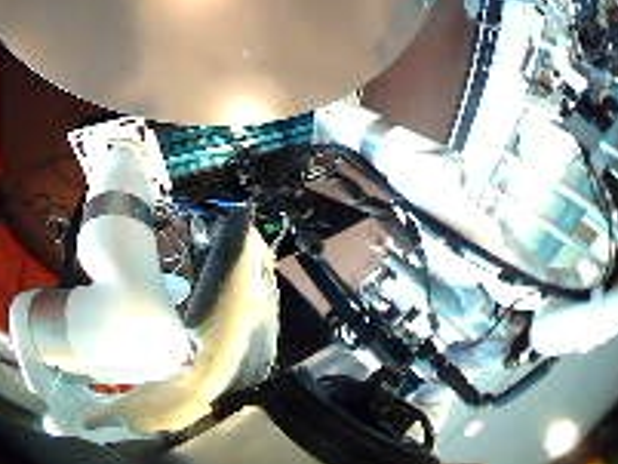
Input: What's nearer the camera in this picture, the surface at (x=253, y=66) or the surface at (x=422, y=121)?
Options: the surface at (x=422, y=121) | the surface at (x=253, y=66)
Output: the surface at (x=253, y=66)
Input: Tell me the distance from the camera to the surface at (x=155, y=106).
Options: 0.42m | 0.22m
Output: 0.22m
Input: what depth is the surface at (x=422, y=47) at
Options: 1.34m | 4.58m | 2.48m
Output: 1.34m
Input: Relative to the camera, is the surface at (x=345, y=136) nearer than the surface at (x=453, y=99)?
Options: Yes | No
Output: Yes
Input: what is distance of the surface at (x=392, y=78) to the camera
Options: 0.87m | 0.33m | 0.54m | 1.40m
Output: 1.40m
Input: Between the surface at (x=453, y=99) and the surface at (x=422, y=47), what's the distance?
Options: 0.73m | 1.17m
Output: 1.17m
